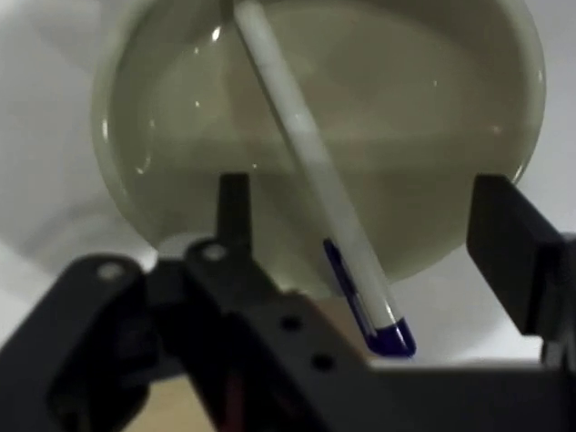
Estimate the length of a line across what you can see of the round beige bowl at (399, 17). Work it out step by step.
Actual span ≈ 12.8 cm
Edges: (118, 25), (527, 158)
Span in the image = √((527 − 118)² + (158 − 25)²) = 430 px
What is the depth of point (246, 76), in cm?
25.0
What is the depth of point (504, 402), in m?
0.089
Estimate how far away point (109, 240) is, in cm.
30.3
